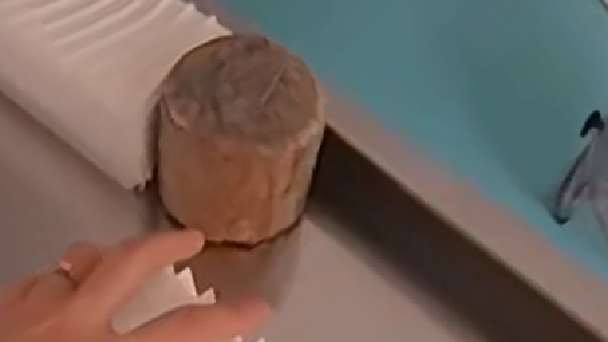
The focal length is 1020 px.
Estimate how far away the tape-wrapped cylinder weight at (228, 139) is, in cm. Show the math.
Edge pixels: (239, 33), (239, 246)
Real size ≈ 12.5 cm
Size in the image = 246 - 33 = 213 px
Distance from the camera = focal length · real size / size in the image = 1020 · 12.5 / 213 = 59.9 cm
